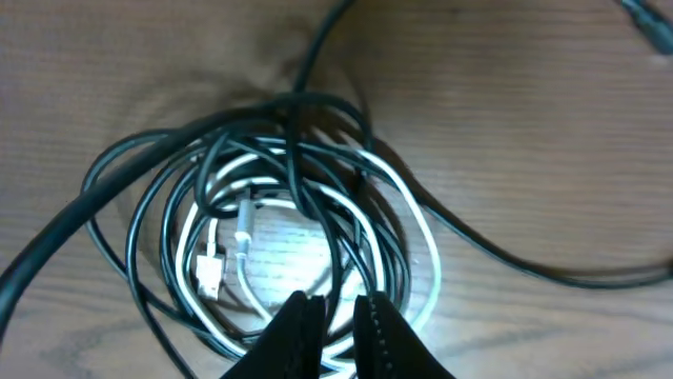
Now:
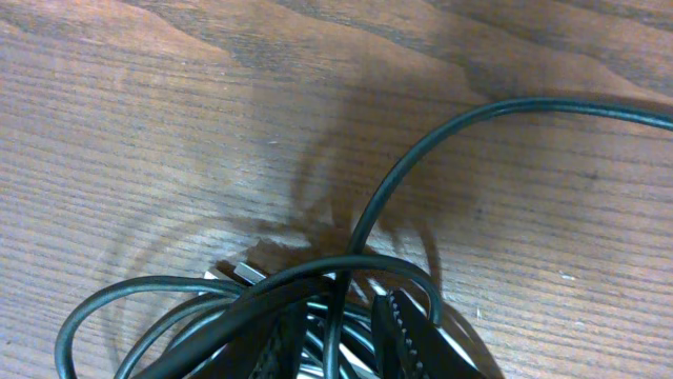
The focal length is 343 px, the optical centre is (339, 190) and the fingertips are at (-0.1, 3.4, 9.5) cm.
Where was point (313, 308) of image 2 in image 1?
[272, 143]
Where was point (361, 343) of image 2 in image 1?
[319, 168]
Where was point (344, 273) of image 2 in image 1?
[293, 107]
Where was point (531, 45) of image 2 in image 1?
out of view
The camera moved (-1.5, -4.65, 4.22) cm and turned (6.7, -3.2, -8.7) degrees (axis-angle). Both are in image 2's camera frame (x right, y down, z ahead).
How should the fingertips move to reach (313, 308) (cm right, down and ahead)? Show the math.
Match in image 1: (272, 143)
Lens distortion: small
Corrected for the turn = (272, 143) rotated by (-6.7, 3.2, 8.7) degrees = (297, 176)
Shift in y = 176 - 308 = -132 px
Pixels from centre = 176 - 190 = -14 px
Depth = (focal length * move down - pixels from centre * move ahead) / shift = (343 * (-4.65) - (-14) * 4.22) / (-132) = (-1594.95 - (-59.08)) / (-132) = -1535.87 / (-132) = 11.6 cm
Right of the camera = (x - centre x) * depth / focal length = (313 - 339) * 11.6 / 343 = -0.9 cm
Down from the camera = (y - centre y) * depth / focal length = (308 - 190) * 11.6 / 343 = 4.0 cm
Offset = (right, down, depth) - fingertips = (-0.9, 4.0, 11.6) - (-0.1, 3.4, 9.5) = (-0.8, 0.6, 2.1) cm
Between the fingers? no
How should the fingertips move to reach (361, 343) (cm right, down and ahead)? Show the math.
Match in image 1: (319, 168)
Lens distortion: small
Corrected for the turn = (319, 168) rotated by (-6.7, 3.2, 8.7) degrees = (339, 207)
Shift in y = 207 - 343 = -136 px
Pixels from centre = 207 - 190 = 17 px
Depth = (focal length * move down - pixels from centre * move ahead) / shift = (343 * (-4.65) - 17 * 4.22) / (-136) = (-1594.95 - 71.74) / (-136) = -1666.69 / (-136) = 12.3 cm
Right of the camera = (x - centre x) * depth / focal length = (361 - 339) * 12.3 / 343 = 0.8 cm
Down from the camera = (y - centre y) * depth / focal length = (343 - 190) * 12.3 / 343 = 5.5 cm
Offset = (right, down, depth) - fingertips = (0.8, 5.5, 12.3) - (-0.1, 3.4, 9.5) = (0.9, 2.1, 2.8) cm
Between the fingers? no
